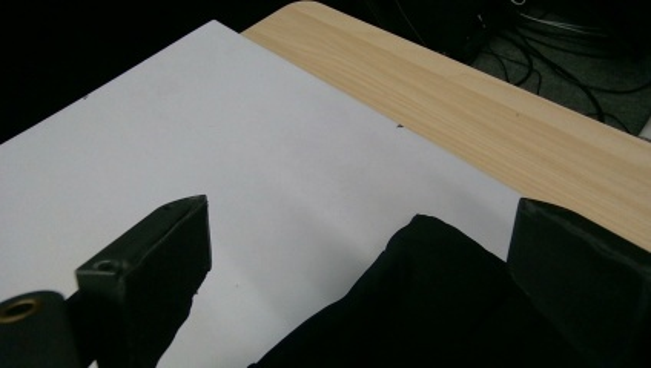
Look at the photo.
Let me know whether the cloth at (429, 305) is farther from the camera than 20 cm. No.
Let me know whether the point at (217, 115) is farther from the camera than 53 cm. No.
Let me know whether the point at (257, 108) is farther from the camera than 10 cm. Yes.
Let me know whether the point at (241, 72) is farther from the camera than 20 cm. Yes.
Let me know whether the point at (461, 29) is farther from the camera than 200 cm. No.
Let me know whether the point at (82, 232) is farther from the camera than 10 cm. Yes.
